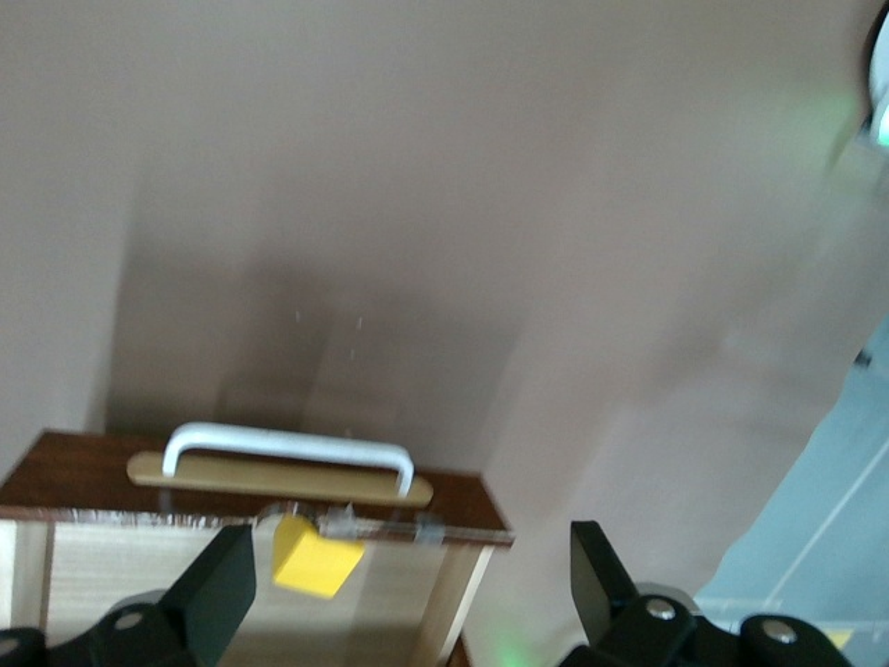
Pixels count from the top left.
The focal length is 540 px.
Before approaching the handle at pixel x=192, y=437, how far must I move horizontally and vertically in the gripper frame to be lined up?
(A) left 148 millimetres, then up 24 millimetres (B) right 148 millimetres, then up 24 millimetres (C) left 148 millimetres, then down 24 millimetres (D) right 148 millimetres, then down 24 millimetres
(C) left 148 millimetres, then down 24 millimetres
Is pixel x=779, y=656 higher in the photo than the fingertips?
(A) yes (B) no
(B) no
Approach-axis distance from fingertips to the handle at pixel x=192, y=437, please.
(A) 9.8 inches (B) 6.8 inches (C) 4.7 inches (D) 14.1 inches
(B) 6.8 inches
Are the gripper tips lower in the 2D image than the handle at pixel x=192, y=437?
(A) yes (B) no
(A) yes
